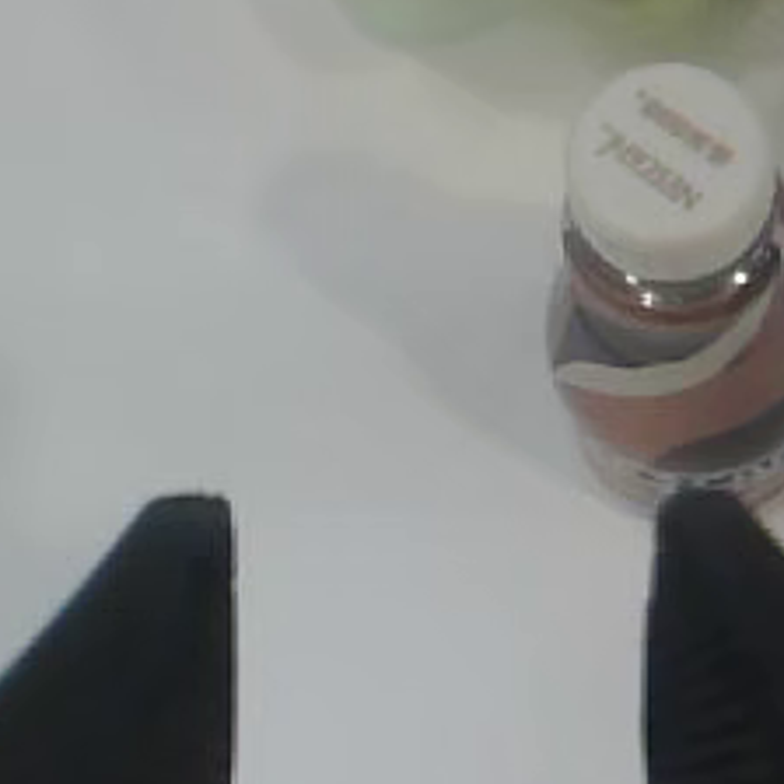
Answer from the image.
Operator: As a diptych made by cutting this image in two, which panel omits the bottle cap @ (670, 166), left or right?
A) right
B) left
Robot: B
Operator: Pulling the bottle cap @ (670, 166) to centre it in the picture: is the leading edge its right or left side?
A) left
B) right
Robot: A
